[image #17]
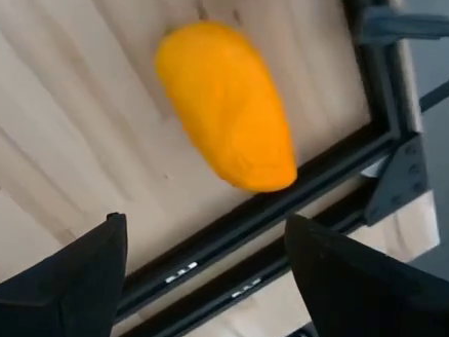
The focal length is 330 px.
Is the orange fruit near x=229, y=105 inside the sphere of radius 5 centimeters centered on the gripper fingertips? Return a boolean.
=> false
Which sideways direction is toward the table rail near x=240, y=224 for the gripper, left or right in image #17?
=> right
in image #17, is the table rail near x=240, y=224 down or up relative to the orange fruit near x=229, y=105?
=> down
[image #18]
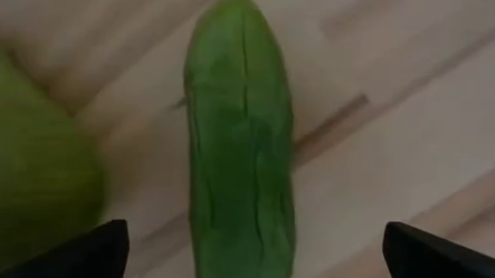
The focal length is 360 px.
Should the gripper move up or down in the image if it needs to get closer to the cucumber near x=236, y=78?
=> up
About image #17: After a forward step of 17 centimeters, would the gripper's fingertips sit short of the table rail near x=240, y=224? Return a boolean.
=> false
